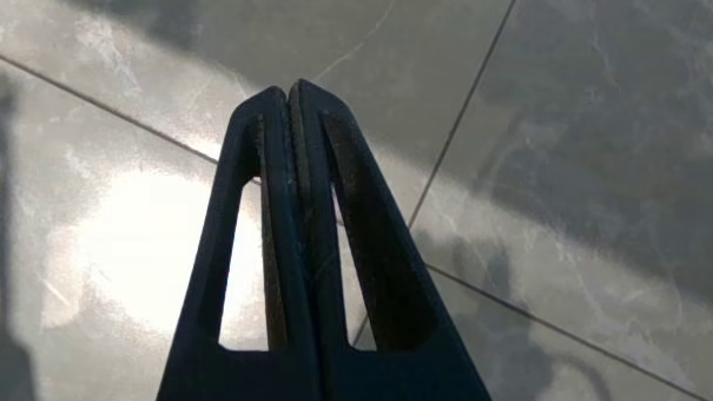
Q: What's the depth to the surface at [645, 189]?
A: The distance from the camera to the surface at [645, 189] is 67.0 cm.
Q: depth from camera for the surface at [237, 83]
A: The camera sees the surface at [237, 83] at a depth of 62.5 cm.
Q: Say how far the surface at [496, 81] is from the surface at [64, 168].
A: The surface at [64, 168] lies at a distance from the surface at [496, 81] of about 37.9 cm.
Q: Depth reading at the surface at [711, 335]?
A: From the lens, the surface at [711, 335] is about 66.9 cm away.
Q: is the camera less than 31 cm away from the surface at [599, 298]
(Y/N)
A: N
